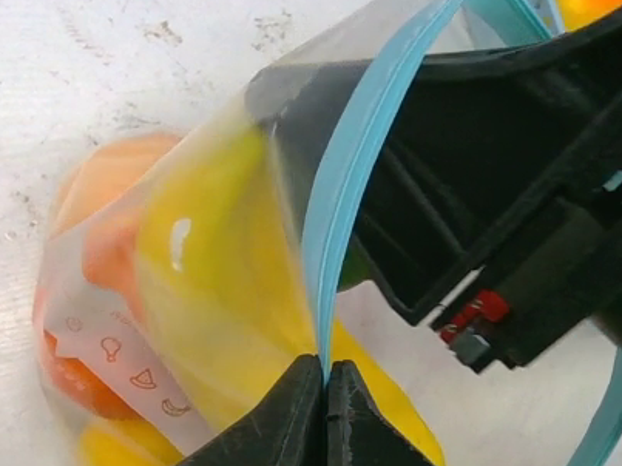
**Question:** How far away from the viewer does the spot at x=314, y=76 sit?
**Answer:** 7 inches

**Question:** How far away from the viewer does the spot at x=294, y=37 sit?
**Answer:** 17 inches

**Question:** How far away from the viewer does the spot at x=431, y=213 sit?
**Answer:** 6 inches

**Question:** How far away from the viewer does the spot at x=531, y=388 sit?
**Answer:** 17 inches

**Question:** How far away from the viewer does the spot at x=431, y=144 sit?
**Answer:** 6 inches

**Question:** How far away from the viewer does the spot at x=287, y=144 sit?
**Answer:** 7 inches

